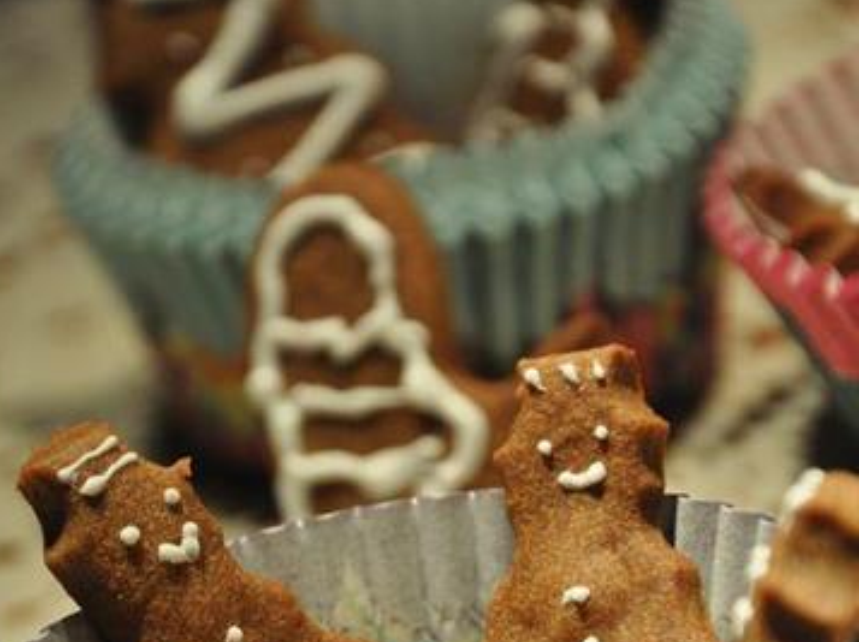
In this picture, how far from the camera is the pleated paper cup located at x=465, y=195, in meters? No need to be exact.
about 0.32 meters
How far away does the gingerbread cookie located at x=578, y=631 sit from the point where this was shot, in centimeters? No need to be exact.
about 25 centimeters
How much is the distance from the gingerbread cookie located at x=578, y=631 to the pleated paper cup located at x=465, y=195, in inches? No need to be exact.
about 3 inches
